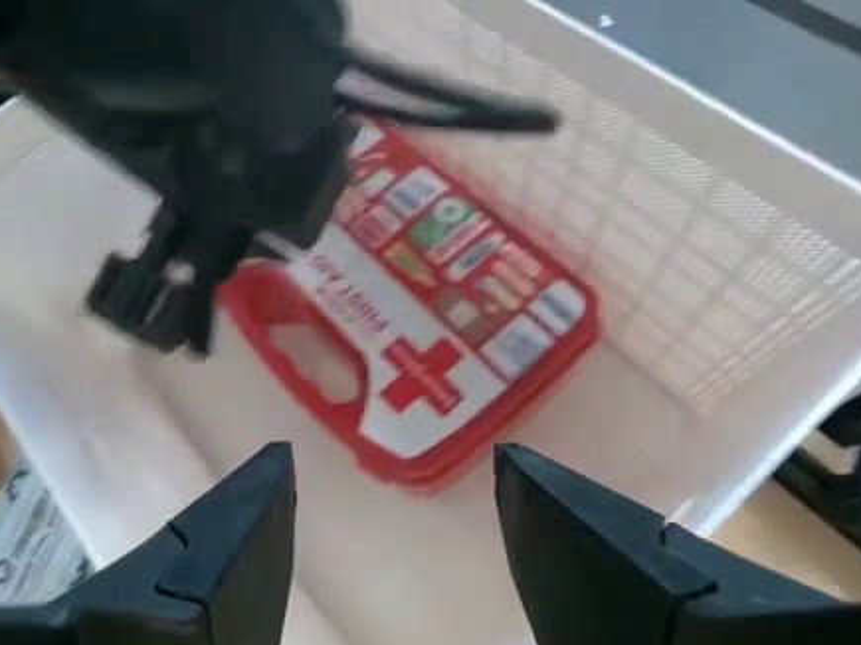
Compared with the jaws, the basket at (765,274) is off to the right.
To be level with the basket at (765,274), the gripper must still advance 18.0 cm.
